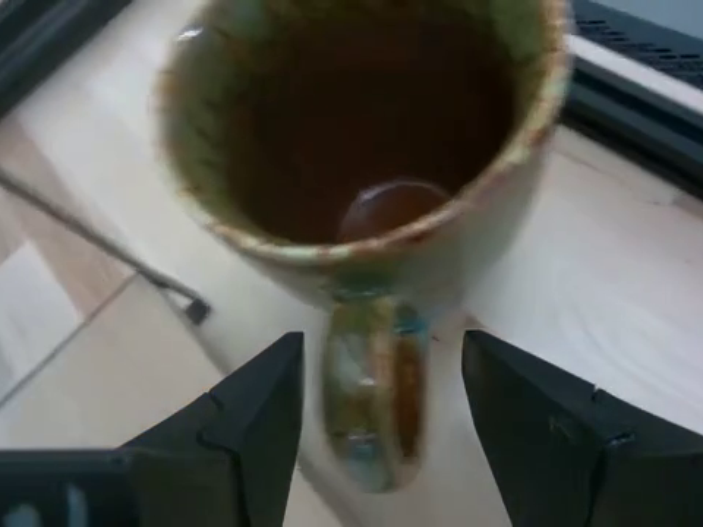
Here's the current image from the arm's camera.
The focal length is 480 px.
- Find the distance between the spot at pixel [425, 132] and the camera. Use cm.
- about 18.7 centimetres
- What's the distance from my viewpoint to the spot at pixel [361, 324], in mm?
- about 97 millimetres
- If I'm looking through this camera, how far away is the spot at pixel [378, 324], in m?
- about 0.097 metres
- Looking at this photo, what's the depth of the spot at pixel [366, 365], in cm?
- about 9.0 centimetres
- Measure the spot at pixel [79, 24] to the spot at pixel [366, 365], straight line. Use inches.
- about 13.9 inches
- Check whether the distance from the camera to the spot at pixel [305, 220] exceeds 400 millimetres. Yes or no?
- no
